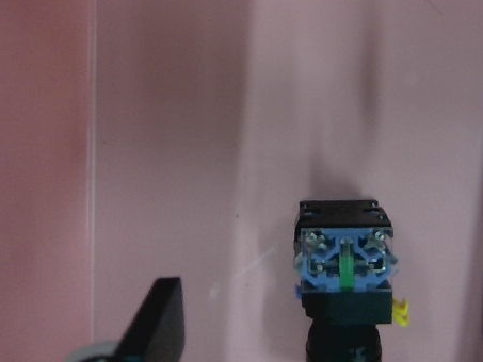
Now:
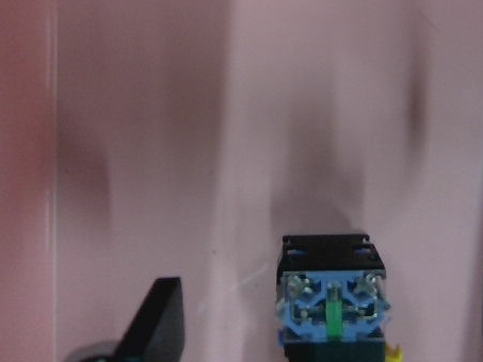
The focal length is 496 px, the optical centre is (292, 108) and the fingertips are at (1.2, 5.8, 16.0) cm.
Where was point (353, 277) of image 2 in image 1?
[364, 234]
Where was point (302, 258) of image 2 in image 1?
[317, 218]
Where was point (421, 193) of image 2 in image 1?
[425, 163]
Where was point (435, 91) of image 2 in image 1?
[438, 70]
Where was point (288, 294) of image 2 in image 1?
[305, 249]
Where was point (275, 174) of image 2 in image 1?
[293, 145]
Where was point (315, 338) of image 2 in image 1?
[329, 288]
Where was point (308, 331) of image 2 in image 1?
[323, 282]
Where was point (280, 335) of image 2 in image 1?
[298, 289]
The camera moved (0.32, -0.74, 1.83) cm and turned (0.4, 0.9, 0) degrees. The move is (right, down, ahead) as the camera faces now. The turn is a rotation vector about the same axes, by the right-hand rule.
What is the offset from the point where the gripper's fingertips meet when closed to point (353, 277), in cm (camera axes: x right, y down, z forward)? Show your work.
In image 1: (364, 234)
Lens distortion: small
With the camera's turn undone = (364, 234) rotated by (-0.4, -0.9, 0) degrees = (356, 237)
Parallax in y = 237 - 277 = -40 px
Pixels from centre = 237 - 108 = 129 px
Depth = (focal length * move down - pixels from centre * move ahead) / parallax = (496 * (-0.74) - 129 * 1.83) / (-40) = (-367.04 - 236.07) / (-40) = -603.11 / (-40) = 15.1 cm
Right of the camera = (x - centre x) * depth / focal length = (353 - 292) * 15.1 / 496 = 1.9 cm
Down from the camera = (y - centre y) * depth / focal length = (277 - 108) * 15.1 / 496 = 5.1 cm
From the fingertips = (right, down, depth) - fingertips = (1.9, 5.1, 15.1) - (1.2, 5.8, 16.0) = (0.7, -0.7, -0.9) cm
Would the fingertips close on that exact spot? yes
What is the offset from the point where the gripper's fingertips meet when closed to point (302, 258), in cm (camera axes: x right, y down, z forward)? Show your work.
In image 1: (317, 218)
Lens distortion: small
With the camera's turn undone = (317, 218) rotated by (-0.4, -0.9, 0) degrees = (309, 222)
Parallax in y = 222 - 258 = -36 px
Pixels from centre = 222 - 108 = 114 px
Depth = (focal length * move down - pixels from centre * move ahead) / parallax = (496 * (-0.74) - 114 * 1.83) / (-36) = (-367.04 - 208.62) / (-36) = -575.66 / (-36) = 16.0 cm
Right of the camera = (x - centre x) * depth / focal length = (302 - 292) * 16.0 / 496 = 0.3 cm
Down from the camera = (y - centre y) * depth / focal length = (258 - 108) * 16.0 / 496 = 4.8 cm
From the fingertips = (right, down, depth) - fingertips = (0.3, 4.8, 16.0) - (1.2, 5.8, 16.0) = (-0.9, -1.0, 0.0) cm
Would the fingertips close on that exact spot? yes
